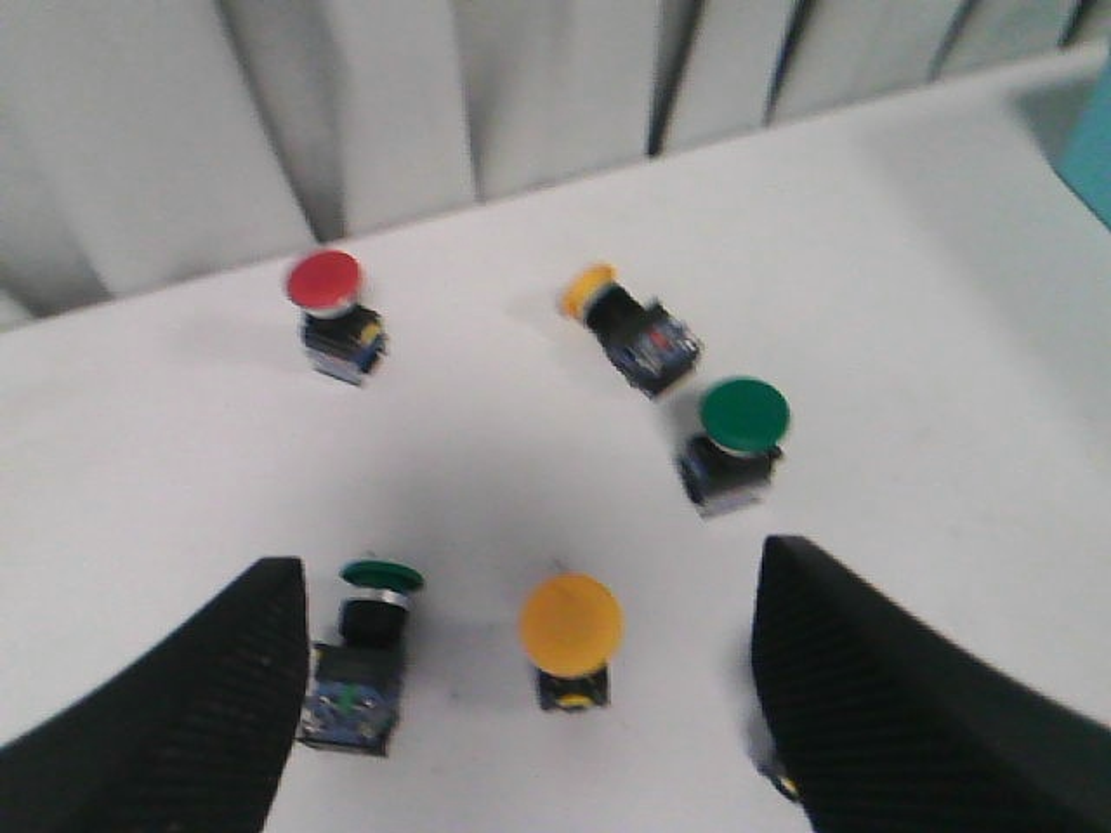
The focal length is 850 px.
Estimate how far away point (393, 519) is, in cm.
42.7
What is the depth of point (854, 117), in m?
0.59
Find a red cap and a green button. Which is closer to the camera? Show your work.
Red cap: pixel (325, 278), depth ≈ 42.3 cm
Green button: pixel (747, 415), depth ≈ 36.3 cm
Compare the depths: 36.3 < 42.3
Closer: green button
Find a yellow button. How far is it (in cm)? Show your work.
Position in the image: (568, 625)
Edge pixels: (519, 626), (622, 626)
Apparent size = 622 - 519 = 103 px
True size ≈ 3.7 cm
Distance = focal length · true size / apparent size = 850 · 3.7 / 103 = 30.5 cm
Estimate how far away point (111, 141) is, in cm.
42.7
